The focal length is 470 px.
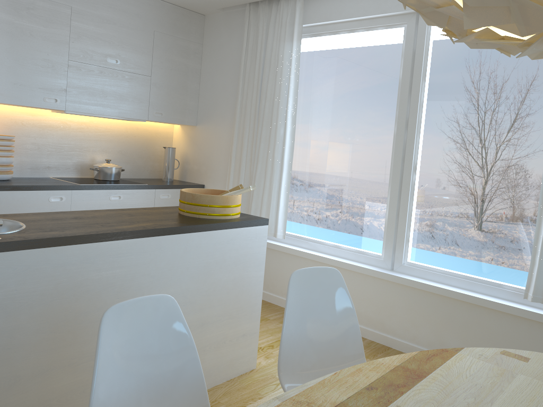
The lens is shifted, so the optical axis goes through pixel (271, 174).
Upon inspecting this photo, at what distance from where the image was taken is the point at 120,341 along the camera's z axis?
136 centimetres

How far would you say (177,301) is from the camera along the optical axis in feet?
7.94

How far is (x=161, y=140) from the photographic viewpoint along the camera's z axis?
5099 mm

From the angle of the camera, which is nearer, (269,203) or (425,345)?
(425,345)

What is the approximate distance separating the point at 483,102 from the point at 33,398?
303 cm

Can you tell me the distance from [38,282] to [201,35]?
3.54 meters

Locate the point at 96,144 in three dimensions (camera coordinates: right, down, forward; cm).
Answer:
(-169, -29, 454)

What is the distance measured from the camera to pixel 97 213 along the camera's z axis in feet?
8.36

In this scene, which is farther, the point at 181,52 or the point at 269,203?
the point at 181,52

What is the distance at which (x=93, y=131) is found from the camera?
14.8 ft

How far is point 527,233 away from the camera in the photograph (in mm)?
2959

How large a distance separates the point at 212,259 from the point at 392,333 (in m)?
1.66

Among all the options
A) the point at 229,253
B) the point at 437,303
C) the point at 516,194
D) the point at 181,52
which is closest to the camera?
the point at 229,253

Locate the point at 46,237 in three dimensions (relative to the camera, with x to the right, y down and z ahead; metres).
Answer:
(-0.91, 0.26, 1.90)

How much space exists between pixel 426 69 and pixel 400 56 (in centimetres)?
25

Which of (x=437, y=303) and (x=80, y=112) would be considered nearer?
(x=437, y=303)

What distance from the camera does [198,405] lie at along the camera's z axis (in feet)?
4.93

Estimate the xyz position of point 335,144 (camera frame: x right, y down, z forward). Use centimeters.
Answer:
(53, -24, 392)

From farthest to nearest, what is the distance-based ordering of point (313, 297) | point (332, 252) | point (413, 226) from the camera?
point (332, 252), point (413, 226), point (313, 297)

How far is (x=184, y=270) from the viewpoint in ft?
7.98

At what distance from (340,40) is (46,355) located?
3094 millimetres

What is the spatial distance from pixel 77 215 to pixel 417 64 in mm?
2507

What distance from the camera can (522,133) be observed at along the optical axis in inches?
118
